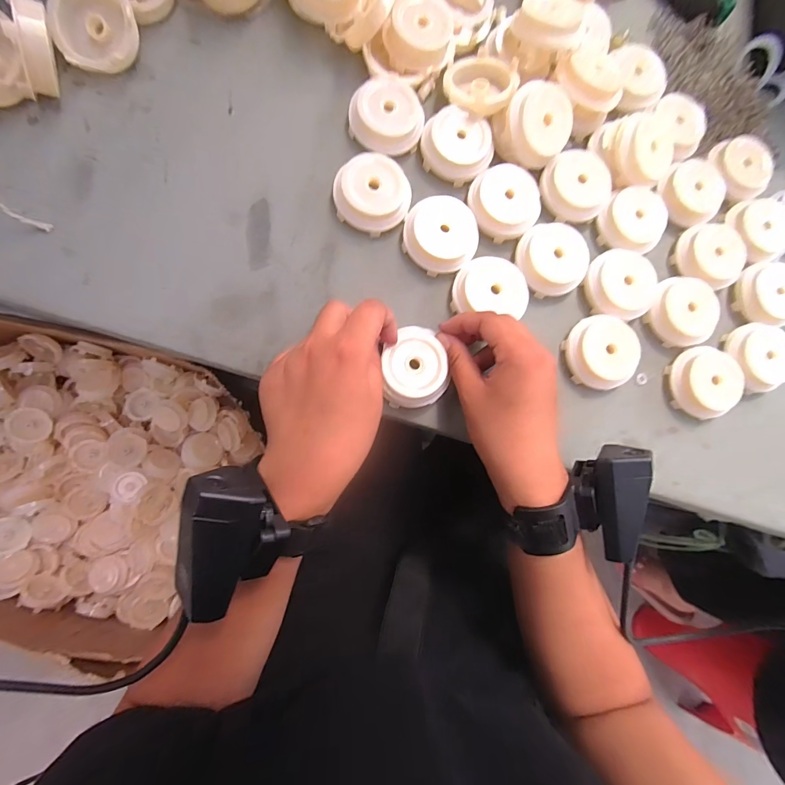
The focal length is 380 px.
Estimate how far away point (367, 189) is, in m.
0.278
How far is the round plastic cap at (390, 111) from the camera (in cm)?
29.8
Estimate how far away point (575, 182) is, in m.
0.311
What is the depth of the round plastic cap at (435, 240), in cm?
29.5
